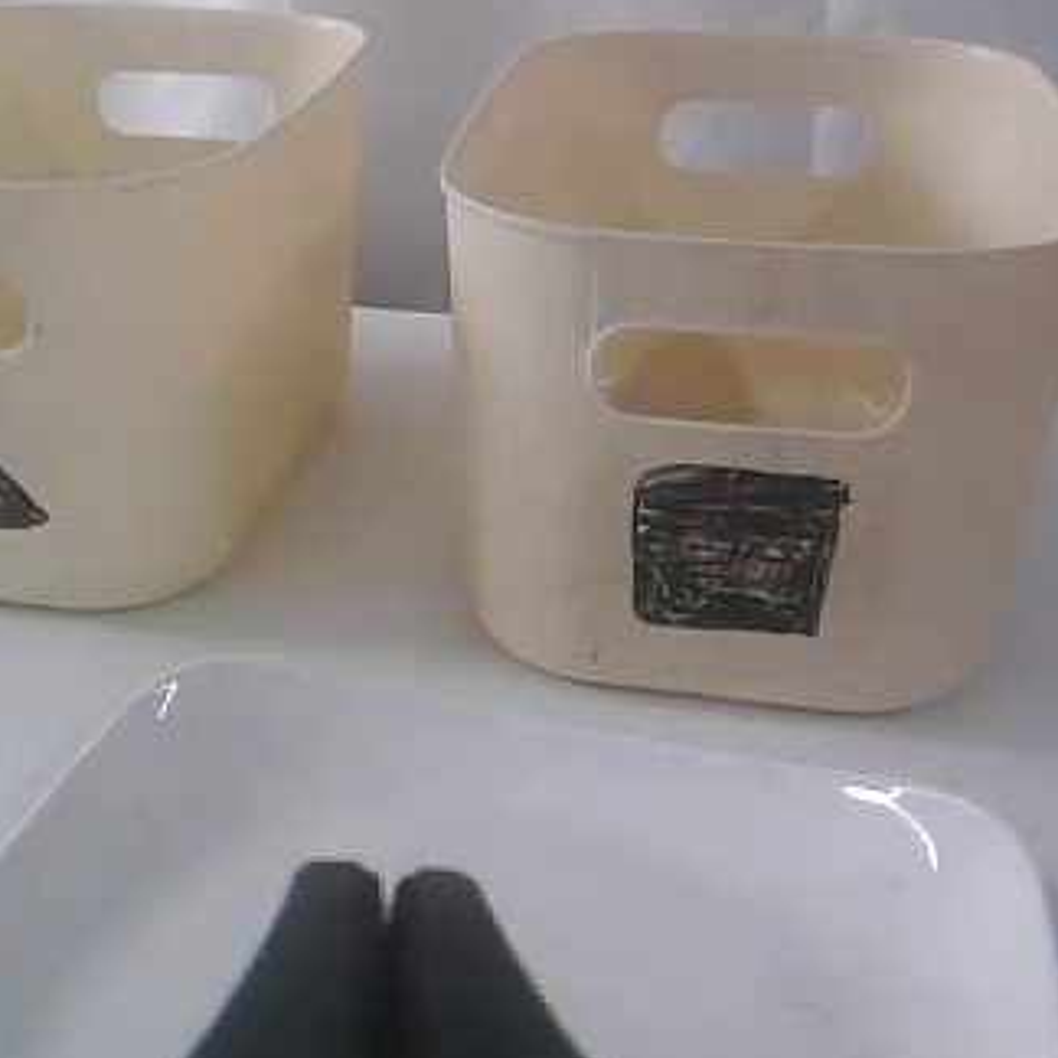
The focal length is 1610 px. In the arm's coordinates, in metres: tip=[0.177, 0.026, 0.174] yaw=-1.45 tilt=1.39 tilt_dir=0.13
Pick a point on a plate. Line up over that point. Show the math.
Plate: at (716, 942)
Where the gripper would land: below the image
Error right in the image: about 0.070 m
Error up in the image: about 0.186 m
Image right, in the arm's axes = (cos(yaw), sin(yaw)) = (cos(-1.45), sin(-1.45)) = (0.121, -0.993)
Image up, in the arm's axes = (-sin(yaw), cos(yaw)) = (0.993, 0.121)
Move = error right * image right + error up * image up = 0.070 * (0.121, -0.993) + 0.186 * (0.993, 0.121) = (0.193, -0.047) m
Target = tip + move = (0.177, 0.026) + (0.193, -0.047) = (0.370, -0.021) m
Distance to move = sqrt(0.193^2 + (-0.047)^2) = 0.199 m
Lined up already (within 0.02 m)? 0.199 >= 0.02, so no
